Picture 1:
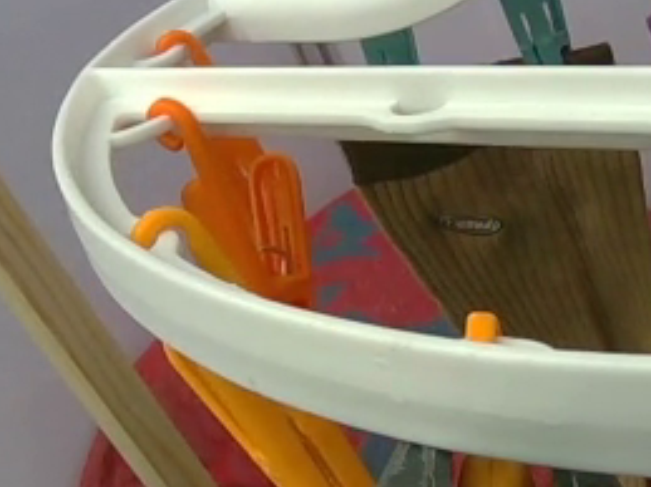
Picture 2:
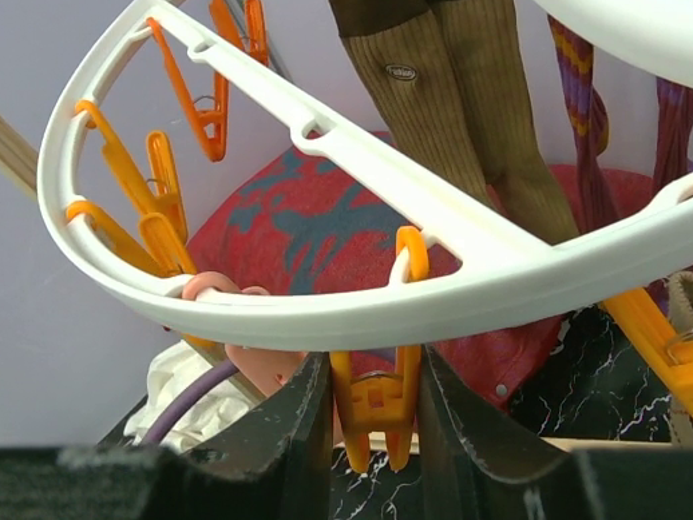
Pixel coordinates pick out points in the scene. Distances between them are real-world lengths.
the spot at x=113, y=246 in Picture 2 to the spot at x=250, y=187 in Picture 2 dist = 657 mm
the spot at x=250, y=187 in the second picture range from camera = 830 mm
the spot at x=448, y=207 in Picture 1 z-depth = 227 mm
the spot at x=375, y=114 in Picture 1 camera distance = 201 mm
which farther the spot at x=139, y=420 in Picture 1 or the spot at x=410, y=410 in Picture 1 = the spot at x=139, y=420 in Picture 1
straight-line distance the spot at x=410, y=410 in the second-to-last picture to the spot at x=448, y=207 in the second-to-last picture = 109 mm
